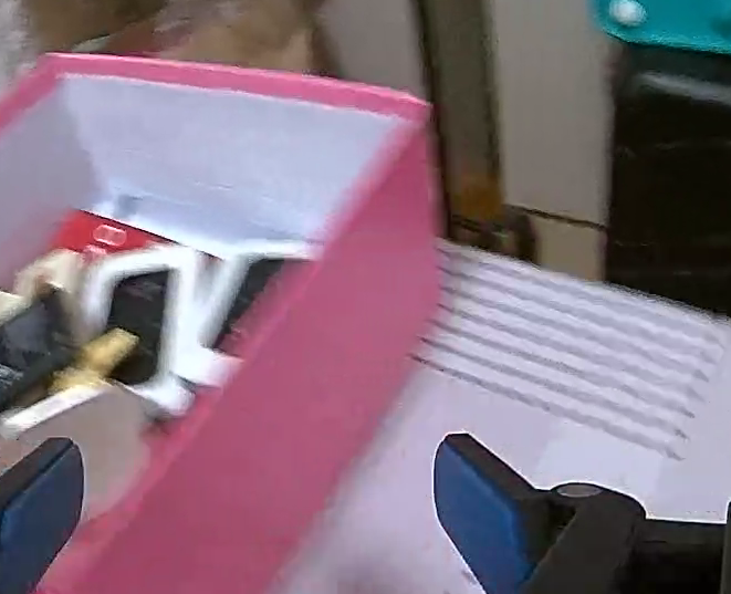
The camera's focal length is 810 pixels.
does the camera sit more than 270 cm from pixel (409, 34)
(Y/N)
N

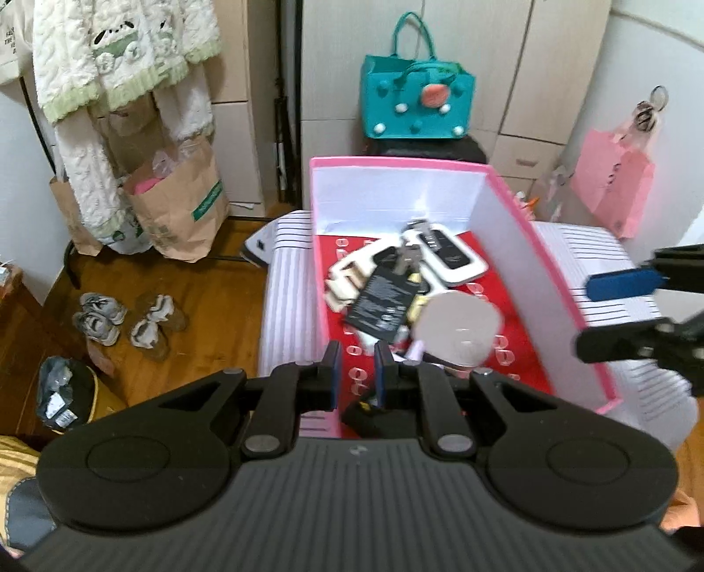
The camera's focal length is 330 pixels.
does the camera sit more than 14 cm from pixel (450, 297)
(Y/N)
Y

